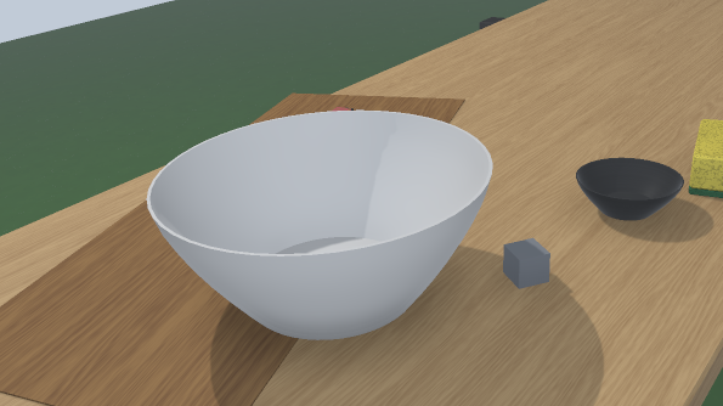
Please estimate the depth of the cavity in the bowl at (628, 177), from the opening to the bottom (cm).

around 2.6 centimetres

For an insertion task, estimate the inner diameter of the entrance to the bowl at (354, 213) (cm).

around 23.9 centimetres

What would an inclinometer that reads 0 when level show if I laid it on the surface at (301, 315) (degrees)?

around 58 deg

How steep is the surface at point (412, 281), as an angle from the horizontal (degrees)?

around 60 deg

